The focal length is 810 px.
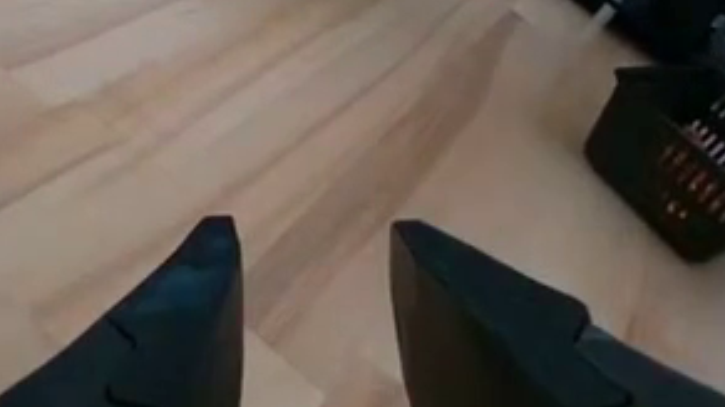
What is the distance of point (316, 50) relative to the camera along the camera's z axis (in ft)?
1.355

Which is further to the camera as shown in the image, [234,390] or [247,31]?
[247,31]

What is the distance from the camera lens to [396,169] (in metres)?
0.373

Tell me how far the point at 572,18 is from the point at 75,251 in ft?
1.678

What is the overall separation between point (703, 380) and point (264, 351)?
219 millimetres

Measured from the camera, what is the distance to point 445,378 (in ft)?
0.298

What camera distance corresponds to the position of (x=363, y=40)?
44.6 cm

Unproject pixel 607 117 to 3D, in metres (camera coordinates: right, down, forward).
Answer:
(0.135, -0.049, 0.466)

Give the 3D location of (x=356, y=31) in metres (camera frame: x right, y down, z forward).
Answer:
(-0.004, -0.097, 0.451)

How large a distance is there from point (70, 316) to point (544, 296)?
0.588 feet

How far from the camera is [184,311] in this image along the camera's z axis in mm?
77

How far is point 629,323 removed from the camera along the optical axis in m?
0.384

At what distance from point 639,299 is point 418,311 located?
332 mm

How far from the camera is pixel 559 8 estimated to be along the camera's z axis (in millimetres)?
664

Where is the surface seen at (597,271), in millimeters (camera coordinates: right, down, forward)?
(109, 31, 400)

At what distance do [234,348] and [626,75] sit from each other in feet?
1.359

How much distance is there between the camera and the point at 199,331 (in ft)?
0.240

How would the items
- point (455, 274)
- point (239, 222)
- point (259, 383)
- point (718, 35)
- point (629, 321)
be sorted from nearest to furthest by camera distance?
point (455, 274), point (259, 383), point (239, 222), point (629, 321), point (718, 35)

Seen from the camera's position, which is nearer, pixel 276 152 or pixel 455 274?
pixel 455 274

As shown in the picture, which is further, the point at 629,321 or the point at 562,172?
the point at 562,172

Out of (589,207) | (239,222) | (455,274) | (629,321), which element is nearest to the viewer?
(455,274)

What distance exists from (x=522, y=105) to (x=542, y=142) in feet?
0.109

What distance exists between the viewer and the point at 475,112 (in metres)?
0.456
